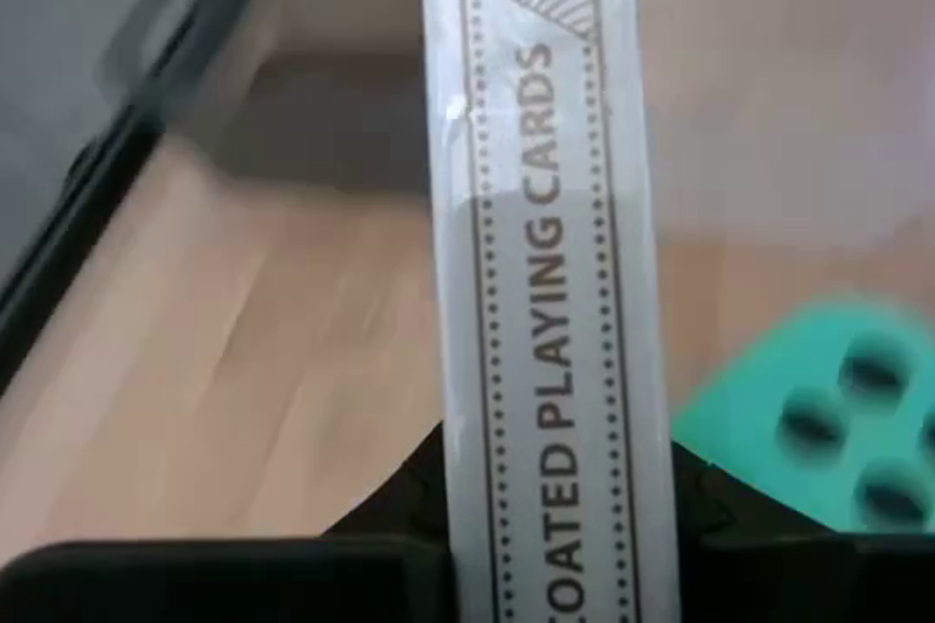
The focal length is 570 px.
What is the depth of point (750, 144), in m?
0.305
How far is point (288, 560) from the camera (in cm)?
3.5
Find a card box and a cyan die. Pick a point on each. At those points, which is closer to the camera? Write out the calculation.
Card box: at (543, 291), depth ≈ 5.3 cm
Cyan die: at (851, 420), depth ≈ 15.9 cm
Compare the depths: 5.3 < 15.9
Closer to the camera: card box
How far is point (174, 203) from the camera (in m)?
0.340
